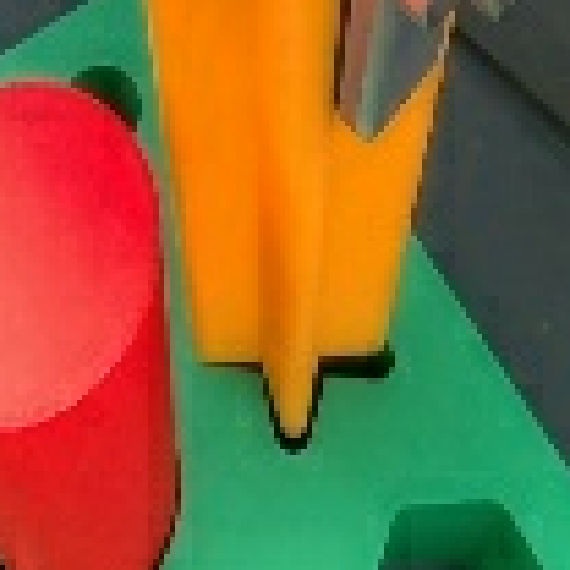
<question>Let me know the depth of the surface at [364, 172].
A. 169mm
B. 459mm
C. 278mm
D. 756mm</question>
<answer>A</answer>
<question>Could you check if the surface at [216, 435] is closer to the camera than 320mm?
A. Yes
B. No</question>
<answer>A</answer>
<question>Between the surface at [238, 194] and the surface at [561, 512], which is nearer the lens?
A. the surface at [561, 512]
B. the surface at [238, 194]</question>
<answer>B</answer>
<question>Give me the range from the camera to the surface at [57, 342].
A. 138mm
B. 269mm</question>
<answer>A</answer>
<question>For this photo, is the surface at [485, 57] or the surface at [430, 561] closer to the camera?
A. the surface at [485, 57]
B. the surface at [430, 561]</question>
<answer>B</answer>
